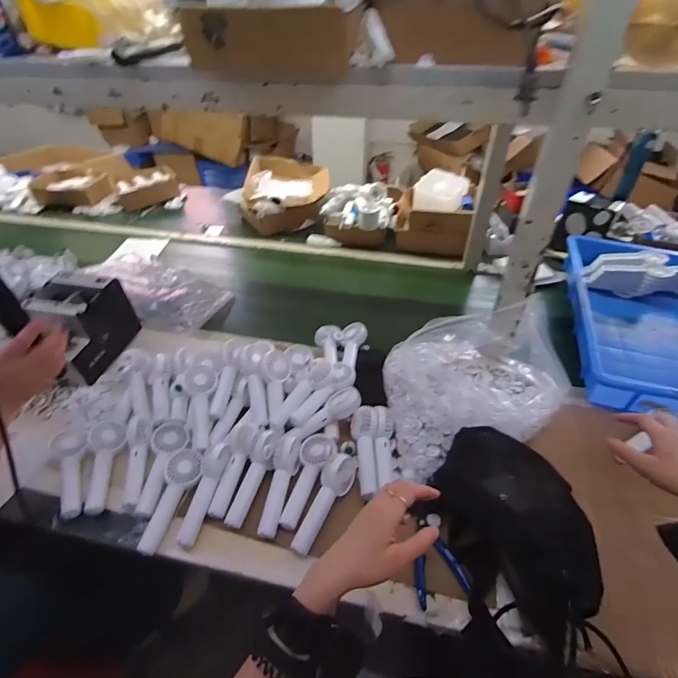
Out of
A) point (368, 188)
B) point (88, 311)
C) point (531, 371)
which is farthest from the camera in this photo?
point (368, 188)

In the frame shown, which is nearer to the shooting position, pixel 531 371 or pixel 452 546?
pixel 452 546

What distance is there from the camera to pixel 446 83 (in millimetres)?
479

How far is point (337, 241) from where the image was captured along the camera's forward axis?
45.71 inches

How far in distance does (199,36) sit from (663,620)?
90.8 centimetres

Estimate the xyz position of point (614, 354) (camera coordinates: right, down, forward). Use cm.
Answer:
(57.5, 3.2, 80.6)

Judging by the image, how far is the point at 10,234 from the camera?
1.496 metres

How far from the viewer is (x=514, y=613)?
0.468 metres

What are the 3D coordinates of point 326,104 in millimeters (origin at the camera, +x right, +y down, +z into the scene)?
(-18, -333, 548)

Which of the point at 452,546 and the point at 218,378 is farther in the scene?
the point at 218,378

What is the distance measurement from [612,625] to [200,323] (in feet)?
2.796

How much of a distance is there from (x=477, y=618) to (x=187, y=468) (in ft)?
1.424

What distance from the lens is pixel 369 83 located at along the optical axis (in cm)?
51.3

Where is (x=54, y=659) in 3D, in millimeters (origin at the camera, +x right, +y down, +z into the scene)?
(-538, 606, 729)

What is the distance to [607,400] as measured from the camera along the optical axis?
0.691 metres

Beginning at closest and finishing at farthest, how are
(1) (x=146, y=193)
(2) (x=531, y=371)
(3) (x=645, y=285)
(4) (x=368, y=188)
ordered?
(2) (x=531, y=371) → (3) (x=645, y=285) → (4) (x=368, y=188) → (1) (x=146, y=193)

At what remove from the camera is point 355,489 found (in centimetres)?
57.8

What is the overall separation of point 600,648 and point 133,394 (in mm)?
763

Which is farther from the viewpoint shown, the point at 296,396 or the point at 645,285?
the point at 645,285

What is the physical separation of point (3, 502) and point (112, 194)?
3.783ft

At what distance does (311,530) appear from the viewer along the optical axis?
0.520m

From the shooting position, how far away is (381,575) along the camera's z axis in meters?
0.365

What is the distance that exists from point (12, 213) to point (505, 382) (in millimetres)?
1658
